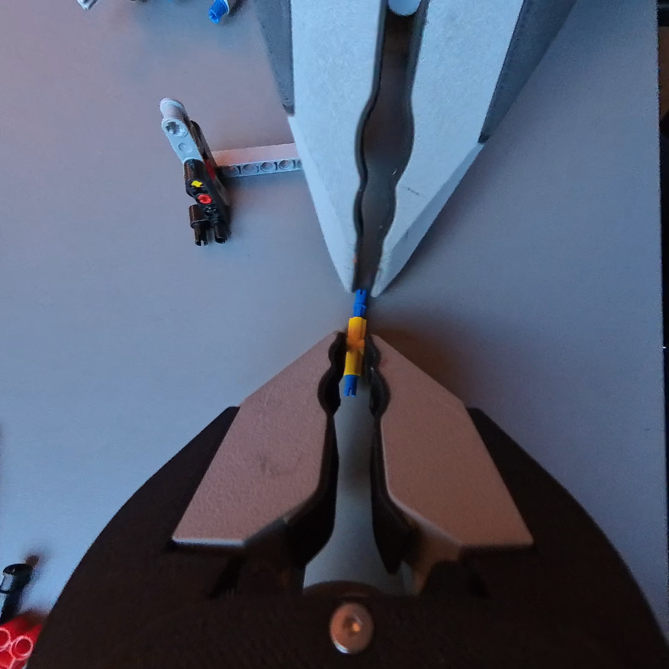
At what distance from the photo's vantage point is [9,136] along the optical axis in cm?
18.1

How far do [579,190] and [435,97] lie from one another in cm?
10.5

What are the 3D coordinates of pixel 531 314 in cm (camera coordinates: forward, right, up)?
(15.9, 8.8, 0.8)

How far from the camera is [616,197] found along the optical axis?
17.4 cm

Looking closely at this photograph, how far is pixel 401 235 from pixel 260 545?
10.9 centimetres

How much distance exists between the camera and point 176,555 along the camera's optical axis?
0.06 m

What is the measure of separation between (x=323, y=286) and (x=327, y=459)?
9.7 cm

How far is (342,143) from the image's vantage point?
12.5 centimetres

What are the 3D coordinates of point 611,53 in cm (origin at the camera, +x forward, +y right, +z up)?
(19.5, 14.2, 14.1)

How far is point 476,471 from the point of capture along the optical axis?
7.3cm

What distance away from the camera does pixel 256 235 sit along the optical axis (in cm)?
16.9

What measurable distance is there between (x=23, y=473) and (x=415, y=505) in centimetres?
15.5

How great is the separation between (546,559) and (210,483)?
64mm

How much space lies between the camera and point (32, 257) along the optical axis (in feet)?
0.54

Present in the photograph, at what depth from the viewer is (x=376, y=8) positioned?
10.9 cm

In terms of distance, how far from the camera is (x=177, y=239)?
6.61 inches

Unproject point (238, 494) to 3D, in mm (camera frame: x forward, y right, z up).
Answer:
(71, -19, -32)

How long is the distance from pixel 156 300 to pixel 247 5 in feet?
0.51
